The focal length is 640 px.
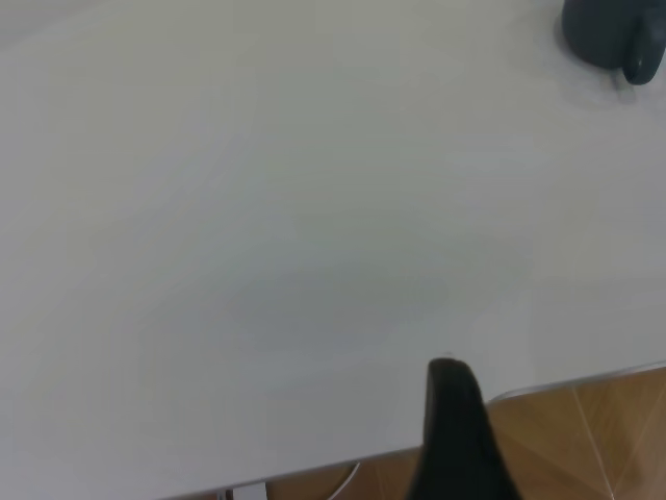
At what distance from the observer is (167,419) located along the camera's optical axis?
1.429 ft

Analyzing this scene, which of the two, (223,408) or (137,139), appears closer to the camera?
(223,408)

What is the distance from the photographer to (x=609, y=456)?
122.2 cm

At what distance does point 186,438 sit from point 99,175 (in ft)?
0.751

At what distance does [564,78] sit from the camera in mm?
534

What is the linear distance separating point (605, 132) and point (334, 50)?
0.775 feet

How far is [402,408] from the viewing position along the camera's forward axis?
0.340 feet

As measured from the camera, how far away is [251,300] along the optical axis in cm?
46.9

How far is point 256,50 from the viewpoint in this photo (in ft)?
1.862

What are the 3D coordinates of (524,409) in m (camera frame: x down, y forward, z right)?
(0.298, 1.255, 0.361)

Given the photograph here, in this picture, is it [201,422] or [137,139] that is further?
[137,139]

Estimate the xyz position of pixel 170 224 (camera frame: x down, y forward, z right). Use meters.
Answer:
(-0.026, 0.499, -0.133)

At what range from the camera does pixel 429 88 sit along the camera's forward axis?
539mm

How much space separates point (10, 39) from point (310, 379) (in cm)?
42.8

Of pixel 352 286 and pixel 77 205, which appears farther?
pixel 77 205

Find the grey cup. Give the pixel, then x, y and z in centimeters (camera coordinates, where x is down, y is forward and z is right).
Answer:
(614,36), at (-16.9, 49.4, 21.0)

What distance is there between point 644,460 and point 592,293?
93.0cm

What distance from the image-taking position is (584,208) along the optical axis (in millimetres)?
483
